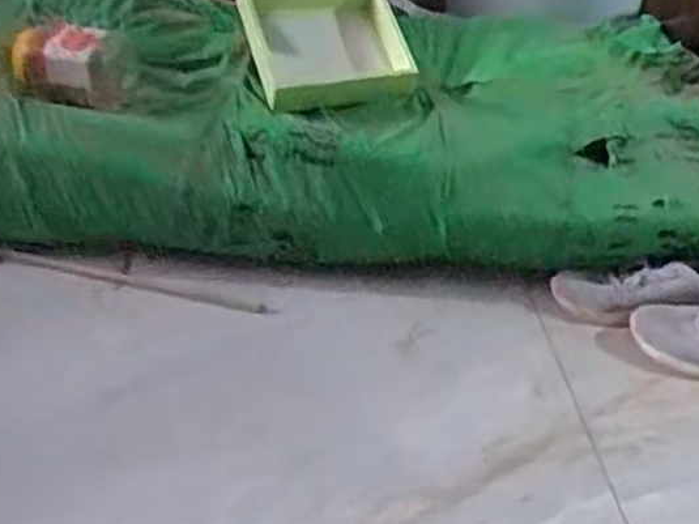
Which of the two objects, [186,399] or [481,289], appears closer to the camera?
[186,399]

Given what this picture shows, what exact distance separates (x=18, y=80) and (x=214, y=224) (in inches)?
13.35

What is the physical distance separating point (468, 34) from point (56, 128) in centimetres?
67.7

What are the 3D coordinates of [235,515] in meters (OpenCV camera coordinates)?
(-0.129, 0.289, 1.124)

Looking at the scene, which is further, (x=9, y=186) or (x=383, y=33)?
(x=383, y=33)

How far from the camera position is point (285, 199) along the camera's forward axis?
1363 mm

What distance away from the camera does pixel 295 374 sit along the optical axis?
4.139 feet

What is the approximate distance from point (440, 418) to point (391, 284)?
0.252m

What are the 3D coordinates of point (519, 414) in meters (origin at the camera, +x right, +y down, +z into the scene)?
(0.220, 0.197, 1.255)

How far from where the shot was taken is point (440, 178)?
1327 mm

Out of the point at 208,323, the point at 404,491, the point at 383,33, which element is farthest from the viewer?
the point at 383,33

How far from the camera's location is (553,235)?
1.375 meters

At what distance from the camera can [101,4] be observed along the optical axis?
138.8 cm

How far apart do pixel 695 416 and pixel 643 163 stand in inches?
14.84

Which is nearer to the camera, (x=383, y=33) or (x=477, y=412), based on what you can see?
(x=477, y=412)

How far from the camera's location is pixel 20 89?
4.490 feet

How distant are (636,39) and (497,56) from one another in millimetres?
261

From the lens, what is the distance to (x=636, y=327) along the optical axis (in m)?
1.390

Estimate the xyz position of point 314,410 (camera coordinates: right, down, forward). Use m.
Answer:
(-0.044, 0.187, 1.229)

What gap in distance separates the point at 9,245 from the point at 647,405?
3.067 ft

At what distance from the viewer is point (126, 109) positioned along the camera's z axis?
1351 millimetres

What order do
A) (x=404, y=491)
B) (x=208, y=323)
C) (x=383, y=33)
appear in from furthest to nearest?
(x=383, y=33) → (x=208, y=323) → (x=404, y=491)

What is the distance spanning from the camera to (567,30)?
5.266 ft
